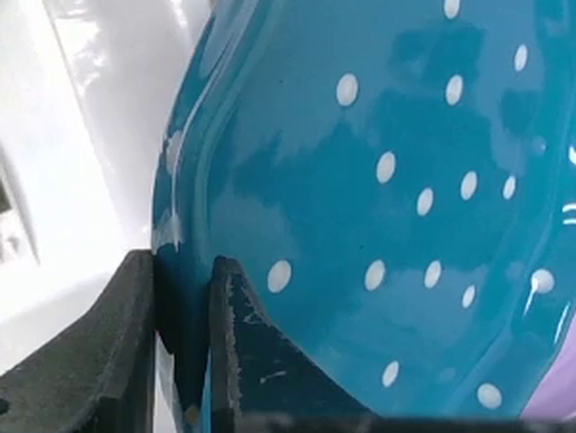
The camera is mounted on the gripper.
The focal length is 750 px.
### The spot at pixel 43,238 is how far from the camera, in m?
0.341 m.

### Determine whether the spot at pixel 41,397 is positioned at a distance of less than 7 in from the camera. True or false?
true

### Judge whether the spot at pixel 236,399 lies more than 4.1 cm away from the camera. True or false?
true

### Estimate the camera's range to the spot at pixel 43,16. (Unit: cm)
That's 32.8 cm.

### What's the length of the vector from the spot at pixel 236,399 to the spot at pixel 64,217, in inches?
About 11.1 in apart.

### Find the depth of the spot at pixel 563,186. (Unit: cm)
I'd say 25.4 cm.

